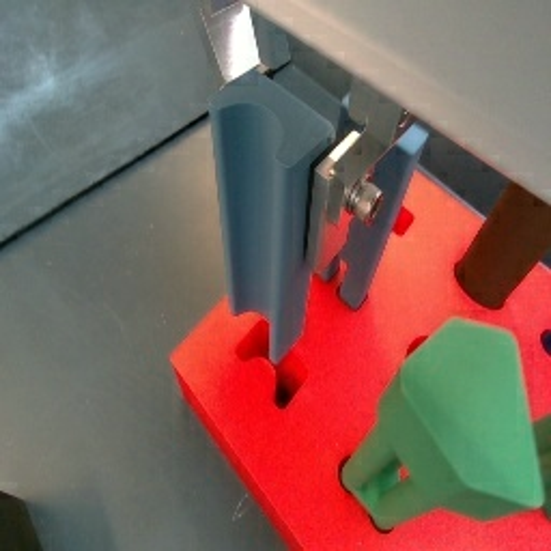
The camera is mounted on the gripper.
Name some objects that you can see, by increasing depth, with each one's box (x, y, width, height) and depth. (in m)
green plastic block: [342, 319, 200, 210]; 0.093 m
red board: [172, 174, 379, 377]; 0.189 m
brown cylinder: [454, 183, 97, 127]; 0.196 m

